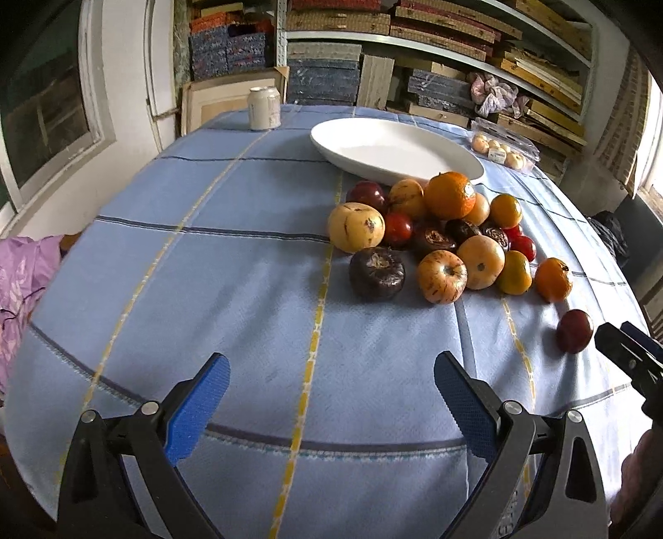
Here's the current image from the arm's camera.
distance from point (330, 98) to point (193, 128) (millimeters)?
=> Roughly 817 millimeters.
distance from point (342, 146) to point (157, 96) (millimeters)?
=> Roughly 1402 millimeters.
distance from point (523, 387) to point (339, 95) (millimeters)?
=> Roughly 1487 millimeters.
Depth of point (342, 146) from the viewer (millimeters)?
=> 351 millimeters or so.
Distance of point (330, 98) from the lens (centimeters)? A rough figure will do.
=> It's 115 centimeters away.
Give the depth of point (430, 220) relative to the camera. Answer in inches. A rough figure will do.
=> About 8 inches.
